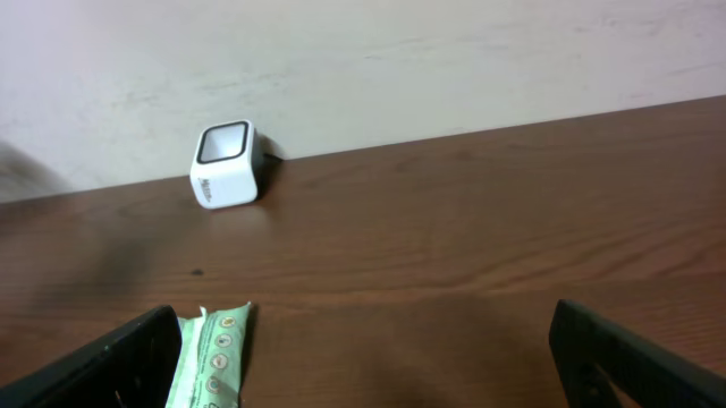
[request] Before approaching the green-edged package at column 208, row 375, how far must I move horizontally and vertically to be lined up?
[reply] left 10.9 cm, then down 15.0 cm
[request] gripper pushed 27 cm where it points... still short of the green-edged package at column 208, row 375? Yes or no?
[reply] no
